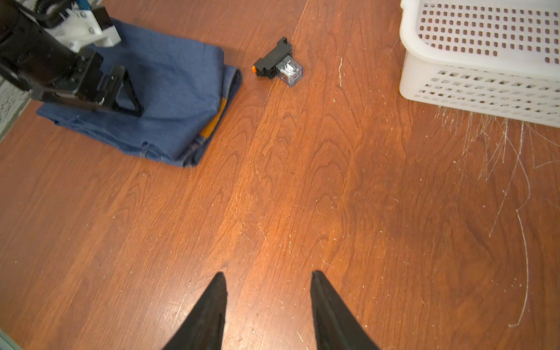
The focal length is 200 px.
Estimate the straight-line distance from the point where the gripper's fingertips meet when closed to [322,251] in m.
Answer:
0.170

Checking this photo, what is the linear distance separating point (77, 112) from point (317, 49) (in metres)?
0.389

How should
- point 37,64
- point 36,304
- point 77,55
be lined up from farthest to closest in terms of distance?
point 36,304
point 77,55
point 37,64

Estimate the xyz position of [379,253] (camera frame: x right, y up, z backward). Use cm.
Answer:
(13.2, -9.2, -23.3)

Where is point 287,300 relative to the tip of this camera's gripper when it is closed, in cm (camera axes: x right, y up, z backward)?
(2.3, -9.5, -14.0)

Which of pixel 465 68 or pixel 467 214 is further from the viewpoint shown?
pixel 467 214

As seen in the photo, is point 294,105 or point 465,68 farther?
point 294,105

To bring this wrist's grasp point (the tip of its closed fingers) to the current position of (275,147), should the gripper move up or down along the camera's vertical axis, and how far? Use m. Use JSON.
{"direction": "up", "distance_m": 0.084}

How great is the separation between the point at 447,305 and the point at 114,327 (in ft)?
1.316

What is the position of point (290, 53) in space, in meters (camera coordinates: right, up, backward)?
(0.037, 0.182, -0.325)

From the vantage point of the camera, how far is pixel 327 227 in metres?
0.252

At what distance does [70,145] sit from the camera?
0.369m

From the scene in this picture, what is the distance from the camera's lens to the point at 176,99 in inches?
12.74

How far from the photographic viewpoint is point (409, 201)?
0.244m

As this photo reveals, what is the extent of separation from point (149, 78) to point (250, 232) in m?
0.300

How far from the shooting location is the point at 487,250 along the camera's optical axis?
21.7 centimetres

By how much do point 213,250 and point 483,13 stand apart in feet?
1.690

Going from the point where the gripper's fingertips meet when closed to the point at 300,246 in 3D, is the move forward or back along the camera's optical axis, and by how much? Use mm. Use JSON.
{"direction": "forward", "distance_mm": 156}

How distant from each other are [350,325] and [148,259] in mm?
300

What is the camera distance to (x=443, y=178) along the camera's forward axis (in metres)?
0.246

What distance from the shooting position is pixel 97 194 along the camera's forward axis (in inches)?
12.81

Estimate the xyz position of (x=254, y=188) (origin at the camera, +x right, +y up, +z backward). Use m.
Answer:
(-0.021, -0.025, -0.284)

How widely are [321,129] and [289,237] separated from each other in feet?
0.501

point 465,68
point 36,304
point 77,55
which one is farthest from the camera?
point 36,304

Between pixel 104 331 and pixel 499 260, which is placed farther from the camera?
pixel 104 331

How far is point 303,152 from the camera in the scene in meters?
0.288

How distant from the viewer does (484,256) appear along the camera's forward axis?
0.215 metres
